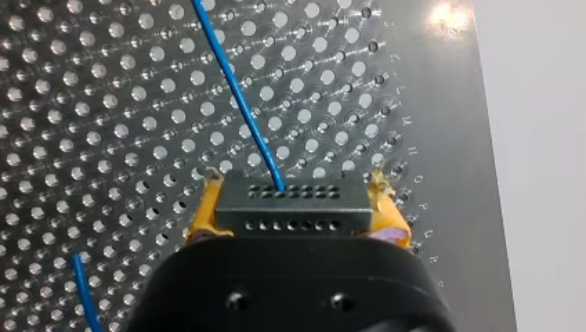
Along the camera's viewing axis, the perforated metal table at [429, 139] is 30 centimeters out.
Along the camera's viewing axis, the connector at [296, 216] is 11 centimeters out.
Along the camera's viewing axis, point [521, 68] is 30 centimeters out.
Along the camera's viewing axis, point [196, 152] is 29 centimeters out.
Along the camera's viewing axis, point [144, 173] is 29 centimeters out.
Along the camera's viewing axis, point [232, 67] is 27 centimeters out.
